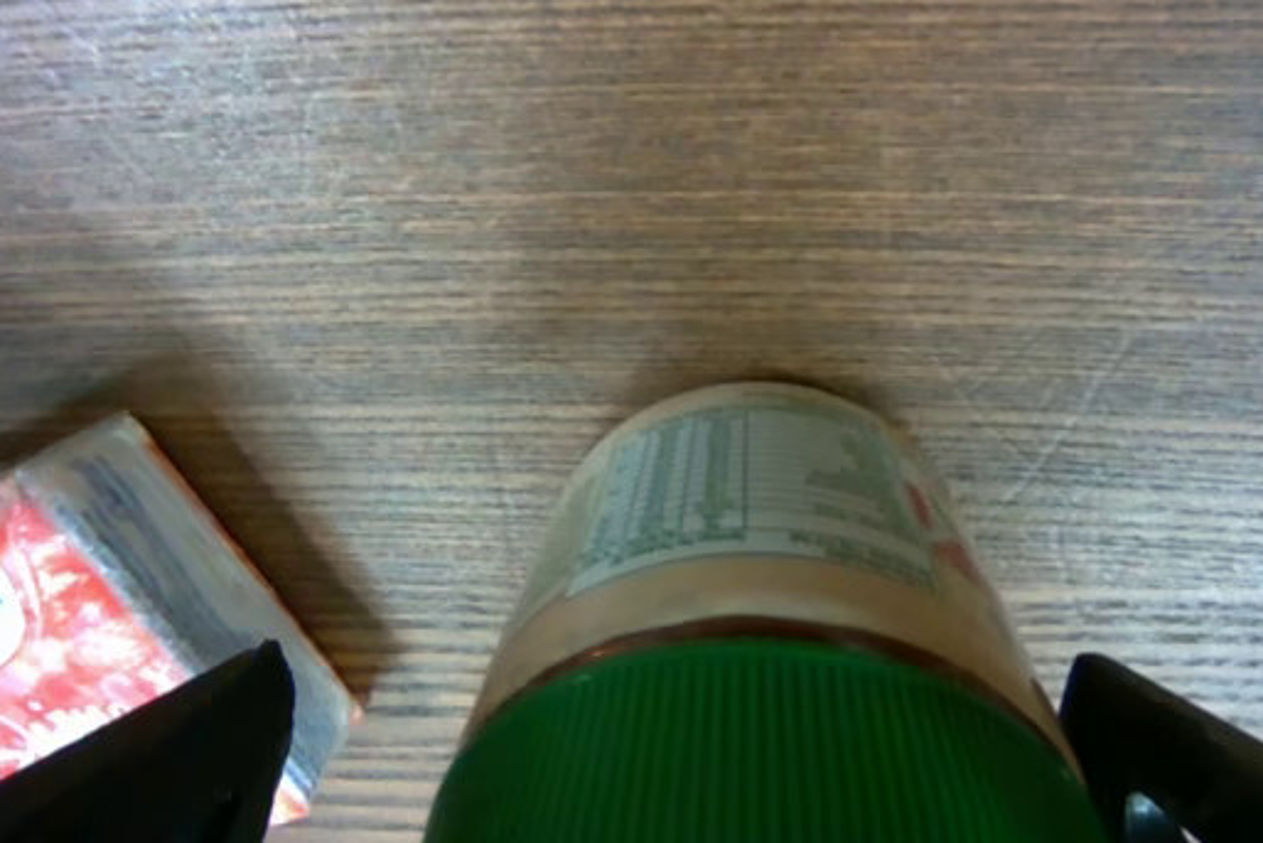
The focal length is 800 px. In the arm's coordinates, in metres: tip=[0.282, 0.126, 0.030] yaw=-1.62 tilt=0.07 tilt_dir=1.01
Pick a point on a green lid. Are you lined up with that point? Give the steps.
Green lid: at (762, 750)
Where the gripper would land: (691, 506)
Offset right in the picture ≈ 0.009 m
Offset up in the picture ≈ 0.020 m (measured in the arm's xy plane; from this camera angle, the point appears below the landing spot)
Picture right, in the arm's axes = (cos(yaw), sin(yaw)) = (cos(-1.62), sin(-1.62)) = (-0.049, -0.999)
Picture up, in the arm's axes = (-sin(yaw), cos(yaw)) = (0.999, -0.049)
Move = offset right · picture right + offset up · picture up = 0.009 · (-0.049, -0.999) + 0.020 · (0.999, -0.049) = (0.020, -0.010) m
Goal = tip + move = (0.282, 0.126) + (0.020, -0.010) = (0.302, 0.116) m
Length of the move = √(0.020² + (-0.010)²) = 0.022 m
Lined up (within 0.02 m)? 0.022 ≥ 0.02, so no
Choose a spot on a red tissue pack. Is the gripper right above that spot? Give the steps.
Red tissue pack: at (45, 623)
Where the gripper would land: (691, 506)
Offset right in the picture ≈ -0.099 m
Offset up in the picture ≈ -0.010 m
Picture right, in the arm's axes = (cos(yaw), sin(yaw)) = (cos(-1.62), sin(-1.62)) = (-0.049, -0.999)
Picture up, in the arm's axes = (-sin(yaw), cos(yaw)) = (0.999, -0.049)
Move = offset right · picture right + offset up · picture up = -0.099 · (-0.049, -0.999) + (-0.010) · (0.999, -0.049) = (-0.005, 0.099) m
Goal = tip + move = (0.282, 0.126) + (-0.005, 0.099) = (0.277, 0.225) m
Length of the move = √((-0.005)² + 0.099²) = 0.099 m
Lined up (within 0.02 m)? 0.099 ≥ 0.02, so no
